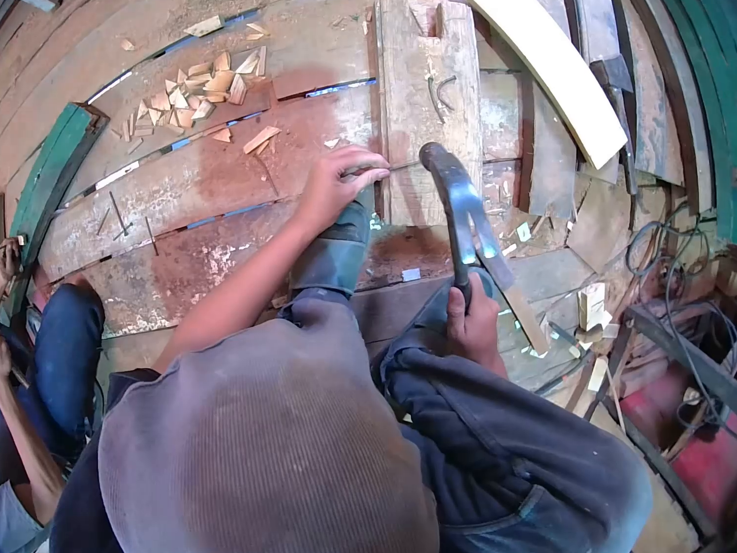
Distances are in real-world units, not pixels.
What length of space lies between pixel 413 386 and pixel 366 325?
0.540 feet

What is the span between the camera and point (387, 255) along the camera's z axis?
1.626 feet

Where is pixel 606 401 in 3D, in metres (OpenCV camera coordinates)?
(0.684, 0.364, 0.608)

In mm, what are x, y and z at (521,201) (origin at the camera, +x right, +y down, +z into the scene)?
(259, -127, 453)

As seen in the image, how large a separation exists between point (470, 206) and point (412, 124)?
208 millimetres

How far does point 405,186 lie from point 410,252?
13.4 cm

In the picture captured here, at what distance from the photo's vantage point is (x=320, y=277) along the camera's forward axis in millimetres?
426

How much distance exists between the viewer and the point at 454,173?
8.42 inches

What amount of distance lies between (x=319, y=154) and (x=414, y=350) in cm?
31.8

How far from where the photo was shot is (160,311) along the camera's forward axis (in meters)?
0.510

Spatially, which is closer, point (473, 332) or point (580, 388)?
point (473, 332)

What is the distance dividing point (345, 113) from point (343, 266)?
0.229 m

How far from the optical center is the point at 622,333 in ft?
1.845

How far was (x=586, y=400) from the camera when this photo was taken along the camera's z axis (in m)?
0.670

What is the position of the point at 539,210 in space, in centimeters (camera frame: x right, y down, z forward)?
(27.5, -10.4, 42.0)

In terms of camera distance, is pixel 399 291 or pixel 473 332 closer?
pixel 473 332

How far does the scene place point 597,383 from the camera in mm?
623

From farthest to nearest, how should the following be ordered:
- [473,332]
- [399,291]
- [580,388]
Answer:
[580,388]
[399,291]
[473,332]

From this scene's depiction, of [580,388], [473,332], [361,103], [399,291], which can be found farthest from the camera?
[580,388]

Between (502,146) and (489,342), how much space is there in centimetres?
31.5

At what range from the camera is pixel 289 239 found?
34.0 centimetres

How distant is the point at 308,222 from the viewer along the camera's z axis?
34.9 centimetres
